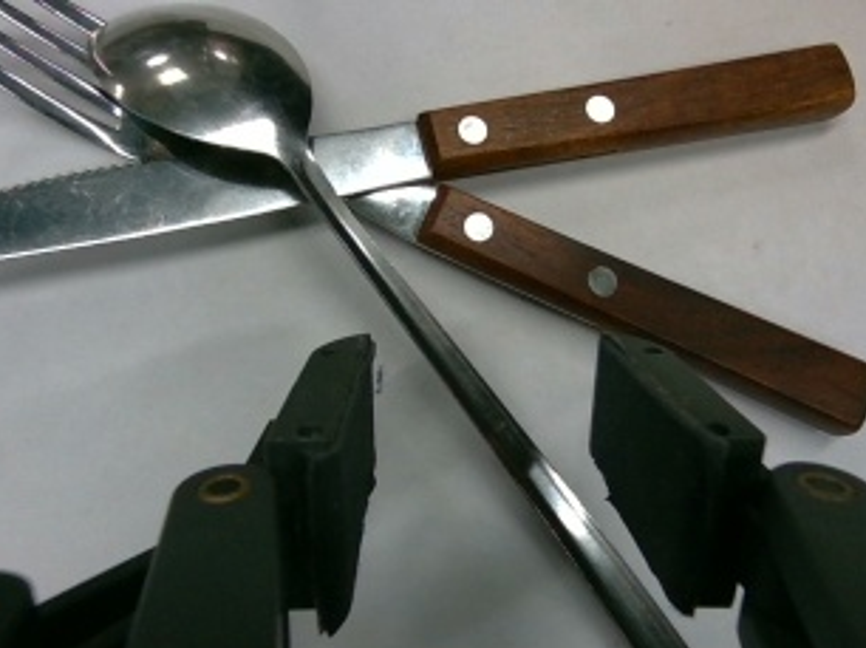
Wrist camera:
> If the gripper is at the image centre, which way, left or right, must it move in the image to get away from the thin handle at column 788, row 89?
a. left b. right
a. left
> If the frame stays fixed, which way must the picture move to put the thin handle in the centre, left or right?
a. right b. left
b. left
